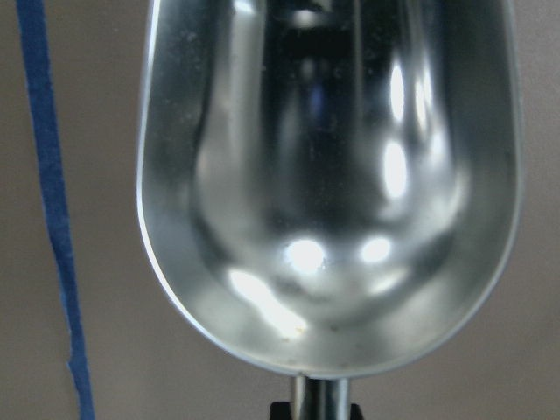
Input: farther from camera: point (226, 87) or point (133, 399)?
Output: point (133, 399)
Input: Of the two, point (17, 304) and point (105, 98), which is closest to the camera?
Output: point (105, 98)
Input: how far is point (465, 235) from point (105, 98) in real life
(Unit: cm)
Output: 14.2
